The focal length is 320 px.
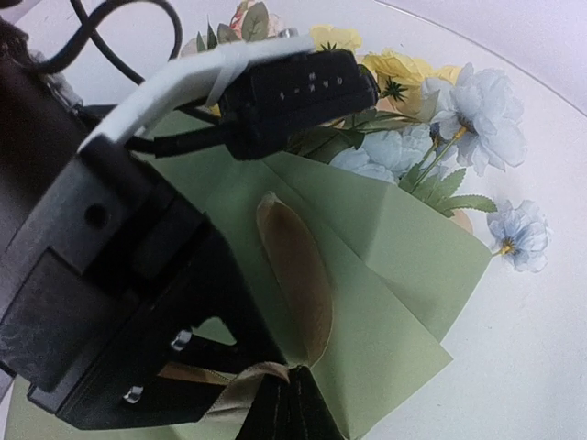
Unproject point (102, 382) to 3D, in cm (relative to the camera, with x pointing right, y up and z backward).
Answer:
(-4.5, -3.9, -6.1)

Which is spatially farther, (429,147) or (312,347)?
(429,147)

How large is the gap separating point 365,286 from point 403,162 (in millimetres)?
92

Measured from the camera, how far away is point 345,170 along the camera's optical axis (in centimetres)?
17.2

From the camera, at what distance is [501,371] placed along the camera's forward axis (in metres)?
0.203

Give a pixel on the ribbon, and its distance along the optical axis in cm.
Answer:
(297, 274), 16.1 cm

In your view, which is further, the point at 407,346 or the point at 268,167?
the point at 268,167

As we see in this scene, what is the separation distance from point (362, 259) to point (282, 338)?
58mm

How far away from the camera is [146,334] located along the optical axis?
65 millimetres

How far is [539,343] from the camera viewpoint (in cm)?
21.3

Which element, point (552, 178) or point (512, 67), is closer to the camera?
point (552, 178)

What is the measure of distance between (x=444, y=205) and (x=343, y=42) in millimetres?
165

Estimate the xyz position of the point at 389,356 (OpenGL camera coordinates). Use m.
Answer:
(0.051, -0.068, -0.143)

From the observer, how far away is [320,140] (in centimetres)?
20.2

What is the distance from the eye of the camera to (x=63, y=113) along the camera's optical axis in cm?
7.0

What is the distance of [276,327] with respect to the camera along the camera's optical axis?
15.9 centimetres

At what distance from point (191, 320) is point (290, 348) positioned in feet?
0.316

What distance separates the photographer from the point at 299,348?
0.154 metres
